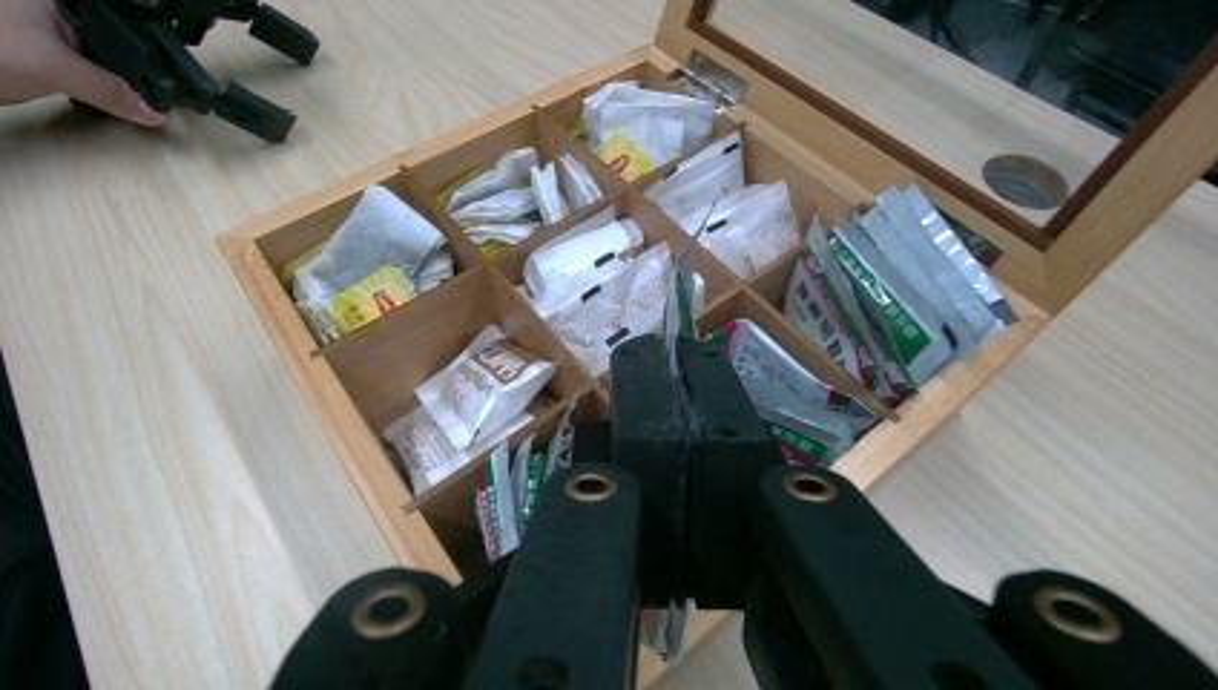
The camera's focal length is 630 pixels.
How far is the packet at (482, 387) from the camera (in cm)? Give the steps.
Actual size: about 4.3 cm
Edges: (440, 426), (523, 351)
Size in the image = sqrt((523 - 440)^2 + (426 - 351)^2) = 112 px
Distance from the camera = focal length * actual size / size in the image = 630 * 4.3 / 112 = 24.2 cm
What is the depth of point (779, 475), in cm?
7.3
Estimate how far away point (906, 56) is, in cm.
32.7
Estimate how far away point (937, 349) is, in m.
0.207
